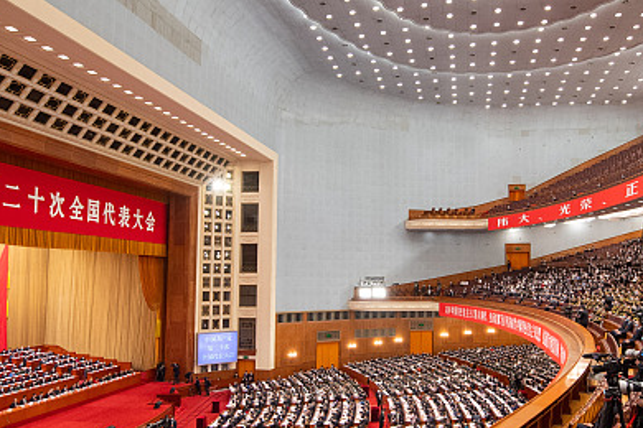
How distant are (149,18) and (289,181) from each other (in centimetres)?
1130

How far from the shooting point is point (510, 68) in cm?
2174

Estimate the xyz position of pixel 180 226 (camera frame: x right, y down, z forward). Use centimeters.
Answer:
(-466, 48, 1906)

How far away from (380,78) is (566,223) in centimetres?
1248

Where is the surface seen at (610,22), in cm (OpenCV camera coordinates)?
(948, -622, 1729)

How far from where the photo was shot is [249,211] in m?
20.5

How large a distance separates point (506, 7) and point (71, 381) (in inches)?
686

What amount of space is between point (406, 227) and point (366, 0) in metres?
11.8

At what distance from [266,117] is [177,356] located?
29.7ft

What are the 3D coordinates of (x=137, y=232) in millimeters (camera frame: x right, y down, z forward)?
(-5542, 640, 17412)

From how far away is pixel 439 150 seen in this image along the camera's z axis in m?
26.9

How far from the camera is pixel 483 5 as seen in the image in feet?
55.1

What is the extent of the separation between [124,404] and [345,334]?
10116 millimetres

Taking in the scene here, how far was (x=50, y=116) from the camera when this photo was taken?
509 inches

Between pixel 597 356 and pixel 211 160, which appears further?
pixel 211 160

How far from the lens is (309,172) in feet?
79.9

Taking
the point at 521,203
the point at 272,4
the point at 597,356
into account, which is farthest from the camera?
the point at 521,203

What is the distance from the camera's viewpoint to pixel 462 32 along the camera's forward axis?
61.0ft

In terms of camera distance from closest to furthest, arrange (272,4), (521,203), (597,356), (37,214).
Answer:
(597,356), (37,214), (272,4), (521,203)

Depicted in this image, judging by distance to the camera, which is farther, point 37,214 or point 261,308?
point 261,308

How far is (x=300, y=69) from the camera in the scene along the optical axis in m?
23.0

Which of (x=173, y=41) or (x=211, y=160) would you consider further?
(x=211, y=160)

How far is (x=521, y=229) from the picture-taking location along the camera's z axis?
2725cm
